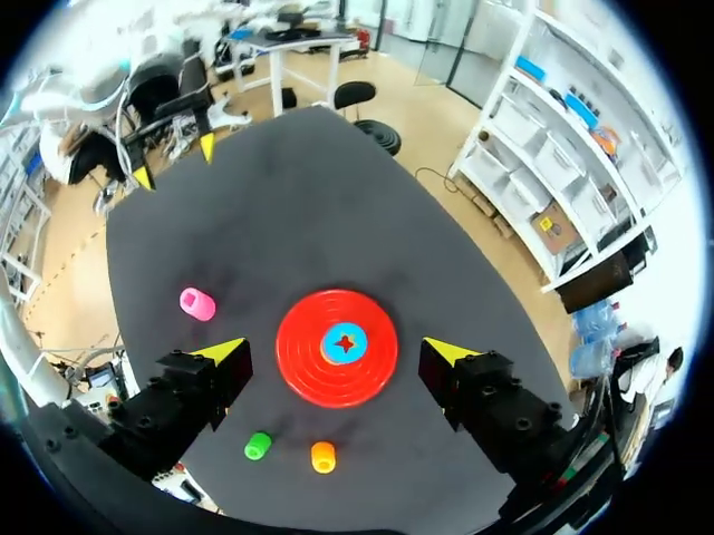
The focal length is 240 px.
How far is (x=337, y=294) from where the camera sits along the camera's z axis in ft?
1.094

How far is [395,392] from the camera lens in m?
0.300

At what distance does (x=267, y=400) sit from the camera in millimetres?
279

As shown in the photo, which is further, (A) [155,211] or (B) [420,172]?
(B) [420,172]

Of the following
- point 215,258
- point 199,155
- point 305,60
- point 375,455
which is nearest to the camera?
point 375,455

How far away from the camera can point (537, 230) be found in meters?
1.168

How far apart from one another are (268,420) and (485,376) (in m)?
0.318

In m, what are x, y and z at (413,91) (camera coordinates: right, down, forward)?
(0.807, -1.950, 2.135)

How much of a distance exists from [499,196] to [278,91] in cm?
173.4

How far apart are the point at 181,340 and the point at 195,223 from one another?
217 millimetres

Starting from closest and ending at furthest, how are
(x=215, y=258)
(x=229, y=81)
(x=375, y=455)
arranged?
1. (x=375, y=455)
2. (x=215, y=258)
3. (x=229, y=81)

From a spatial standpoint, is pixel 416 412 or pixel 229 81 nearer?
pixel 416 412

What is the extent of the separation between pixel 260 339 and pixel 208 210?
26.8 centimetres

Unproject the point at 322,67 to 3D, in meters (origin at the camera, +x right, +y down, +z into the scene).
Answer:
(-0.256, -2.414, 2.213)

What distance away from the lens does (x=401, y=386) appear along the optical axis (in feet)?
0.998

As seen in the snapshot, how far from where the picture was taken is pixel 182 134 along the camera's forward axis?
1519mm

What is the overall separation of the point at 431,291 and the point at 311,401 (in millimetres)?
252

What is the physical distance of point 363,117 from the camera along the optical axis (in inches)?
69.08

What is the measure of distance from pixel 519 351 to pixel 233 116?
7.909ft

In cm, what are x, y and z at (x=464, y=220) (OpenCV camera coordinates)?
(79.9, -26.5, 140.0)

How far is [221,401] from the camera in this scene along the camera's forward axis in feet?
0.236

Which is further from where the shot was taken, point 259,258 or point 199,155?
point 199,155

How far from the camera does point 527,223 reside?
47.44 inches
